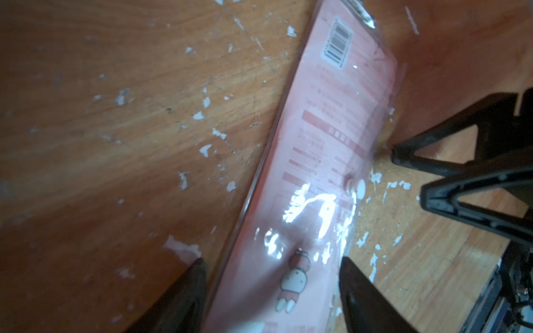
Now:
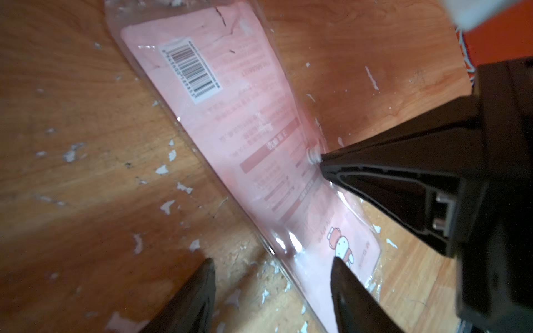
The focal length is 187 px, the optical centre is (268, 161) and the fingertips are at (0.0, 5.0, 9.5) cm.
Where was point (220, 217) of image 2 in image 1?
[252, 162]
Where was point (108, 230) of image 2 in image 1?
[158, 167]
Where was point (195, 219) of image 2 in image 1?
[230, 163]
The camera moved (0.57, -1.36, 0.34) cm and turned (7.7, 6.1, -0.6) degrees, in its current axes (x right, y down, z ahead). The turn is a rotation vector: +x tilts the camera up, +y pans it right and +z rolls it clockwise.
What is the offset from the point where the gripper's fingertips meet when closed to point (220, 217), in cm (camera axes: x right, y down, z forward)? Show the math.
Same point in image 1: (252, 162)
Lens distortion: small, but non-square pixels can throw off triangulation
Depth ≈ 10.3 cm
Right of the camera ≈ -2.7 cm
Down from the camera ≈ 2.9 cm
From the fingertips = (right, down, depth) − fingertips = (-2.7, 2.9, 10.3) − (0.0, 5.0, 9.5) = (-2.7, -2.1, 0.8) cm
If I closed now, would that point be between the fingertips? no
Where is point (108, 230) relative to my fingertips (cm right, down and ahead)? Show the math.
Same point in image 1: (158, 167)
Lens distortion: small, but non-square pixels can throw off triangulation
Depth ≈ 7.9 cm
Right of the camera ≈ -6.8 cm
Down from the camera ≈ 2.7 cm
From the fingertips = (right, down, depth) − fingertips = (-6.8, 2.7, 7.9) − (0.0, 5.0, 9.5) = (-6.8, -2.3, -1.6) cm
If I closed now, would that point be between the fingertips? no
